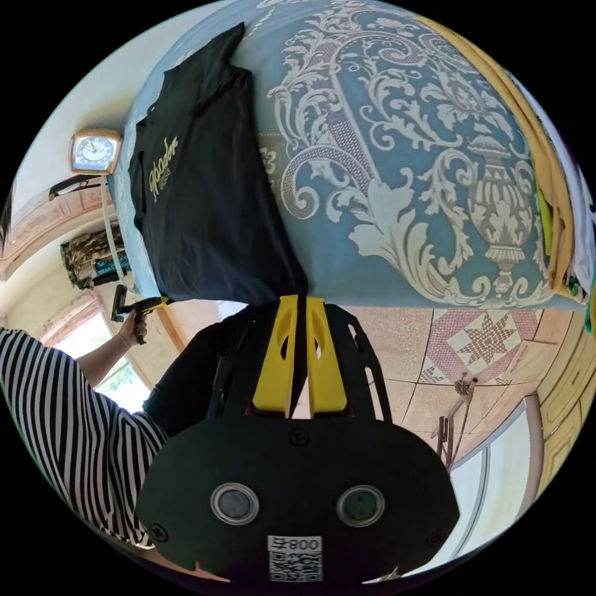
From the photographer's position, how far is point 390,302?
179 mm

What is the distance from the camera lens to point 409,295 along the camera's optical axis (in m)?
0.159

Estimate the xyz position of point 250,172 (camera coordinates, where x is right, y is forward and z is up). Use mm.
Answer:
(-62, 173, 160)

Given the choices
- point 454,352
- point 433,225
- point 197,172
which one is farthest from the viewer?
point 454,352

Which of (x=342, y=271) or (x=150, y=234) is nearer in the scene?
(x=342, y=271)

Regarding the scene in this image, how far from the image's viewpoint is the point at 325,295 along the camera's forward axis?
0.222 metres

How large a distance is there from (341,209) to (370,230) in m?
0.035

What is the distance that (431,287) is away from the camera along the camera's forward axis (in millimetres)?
140

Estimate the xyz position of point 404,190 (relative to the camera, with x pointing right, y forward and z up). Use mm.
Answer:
(88, 115, 96)

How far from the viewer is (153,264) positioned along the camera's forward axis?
505mm

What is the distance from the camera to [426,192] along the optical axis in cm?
10.6

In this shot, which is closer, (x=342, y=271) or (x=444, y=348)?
(x=342, y=271)

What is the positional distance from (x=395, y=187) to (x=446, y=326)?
821 millimetres

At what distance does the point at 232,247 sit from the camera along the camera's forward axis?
0.239m

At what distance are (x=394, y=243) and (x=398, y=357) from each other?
926 millimetres

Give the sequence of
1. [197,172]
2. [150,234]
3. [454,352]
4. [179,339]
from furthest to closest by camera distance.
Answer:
[179,339] > [454,352] > [150,234] > [197,172]

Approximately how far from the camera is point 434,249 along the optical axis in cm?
12.2

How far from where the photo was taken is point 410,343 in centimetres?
78.8

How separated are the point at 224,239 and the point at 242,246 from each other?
40 millimetres

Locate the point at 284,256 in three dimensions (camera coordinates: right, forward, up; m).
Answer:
(-0.020, 0.210, 0.057)

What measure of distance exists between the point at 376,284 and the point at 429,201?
0.317ft

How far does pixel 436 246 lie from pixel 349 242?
0.273ft

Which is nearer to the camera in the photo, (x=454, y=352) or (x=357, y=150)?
(x=357, y=150)
